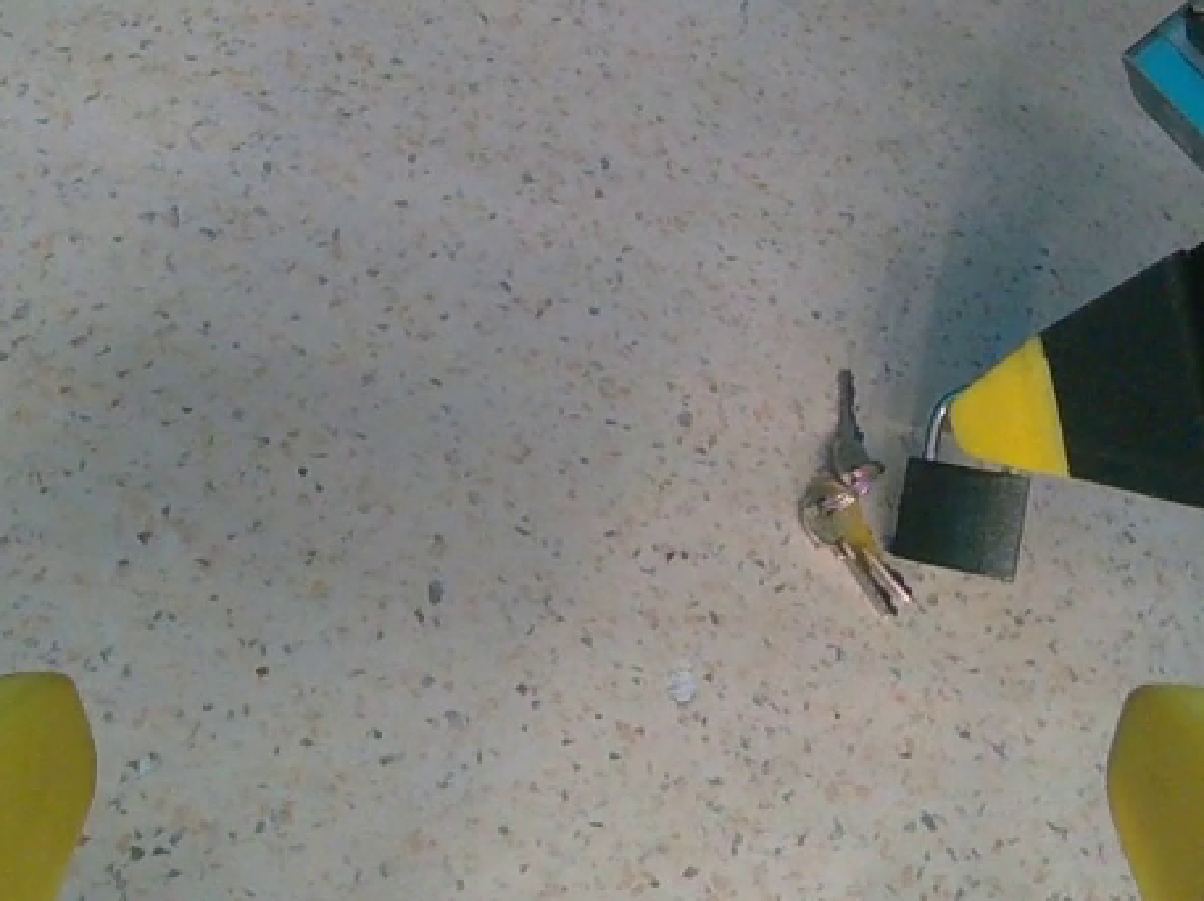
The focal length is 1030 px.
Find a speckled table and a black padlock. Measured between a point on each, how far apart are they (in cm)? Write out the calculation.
Speckled table: at (264, 204), depth: about 26.5 cm
Black padlock: at (965, 517), depth: about 27.8 cm
Offset across the image: about 20.4 cm
Depth offset = 27.8 - 26.5 = 1.3 cm
Distance = sqrt(offset across the image^2 + depth offset^2) = sqrt(20.4^2 + 1.3^2) = 20.4 cm
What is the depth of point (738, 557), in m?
0.27
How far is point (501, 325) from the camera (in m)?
0.28
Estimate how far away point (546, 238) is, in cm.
29.2
